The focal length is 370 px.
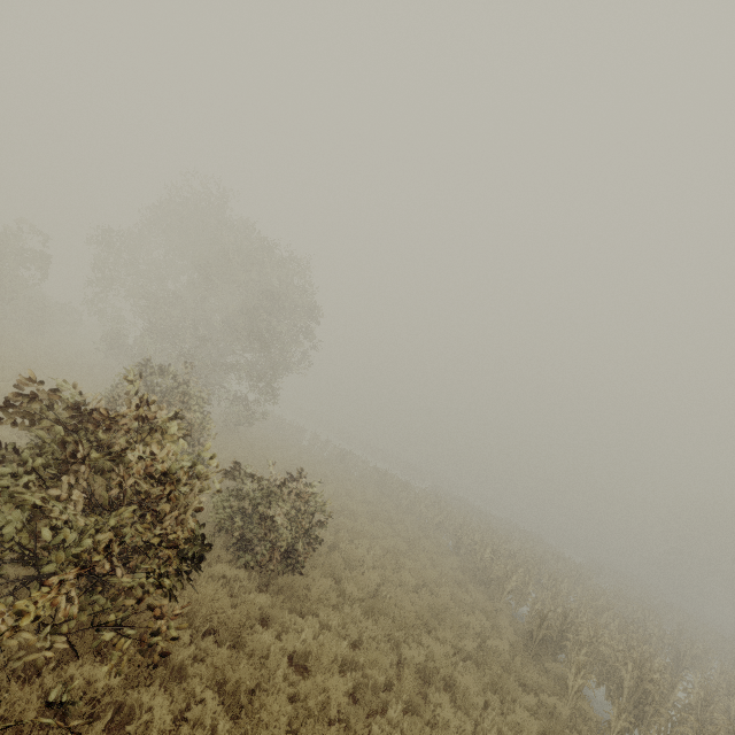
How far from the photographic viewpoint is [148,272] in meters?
27.8

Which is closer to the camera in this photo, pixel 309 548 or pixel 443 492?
pixel 309 548

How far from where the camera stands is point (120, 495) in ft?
19.7

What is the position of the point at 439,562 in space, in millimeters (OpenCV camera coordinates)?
(3210, 8707, 16438)

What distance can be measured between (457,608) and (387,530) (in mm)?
5563

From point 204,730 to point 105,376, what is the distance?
23098mm

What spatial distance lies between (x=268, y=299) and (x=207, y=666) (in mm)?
17226

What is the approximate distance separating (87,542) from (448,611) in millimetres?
11636

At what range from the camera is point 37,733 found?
406cm

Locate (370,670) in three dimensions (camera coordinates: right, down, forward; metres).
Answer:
(0.06, 5.87, 7.13)

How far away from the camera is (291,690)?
5.95m

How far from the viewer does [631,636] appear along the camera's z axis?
15359mm

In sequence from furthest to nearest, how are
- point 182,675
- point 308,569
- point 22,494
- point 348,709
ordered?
point 308,569, point 348,709, point 182,675, point 22,494

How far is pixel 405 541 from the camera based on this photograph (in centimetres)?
1761

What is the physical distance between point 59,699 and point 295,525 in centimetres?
601

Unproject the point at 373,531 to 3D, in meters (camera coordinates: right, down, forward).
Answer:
(0.28, 7.20, 16.17)

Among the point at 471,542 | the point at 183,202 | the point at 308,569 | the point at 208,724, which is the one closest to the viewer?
the point at 208,724

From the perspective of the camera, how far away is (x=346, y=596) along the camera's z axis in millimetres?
9758

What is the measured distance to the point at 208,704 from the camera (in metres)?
4.85

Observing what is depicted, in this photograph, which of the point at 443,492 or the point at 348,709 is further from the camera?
the point at 443,492

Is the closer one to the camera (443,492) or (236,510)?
(236,510)

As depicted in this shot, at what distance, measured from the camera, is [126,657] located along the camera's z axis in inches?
187
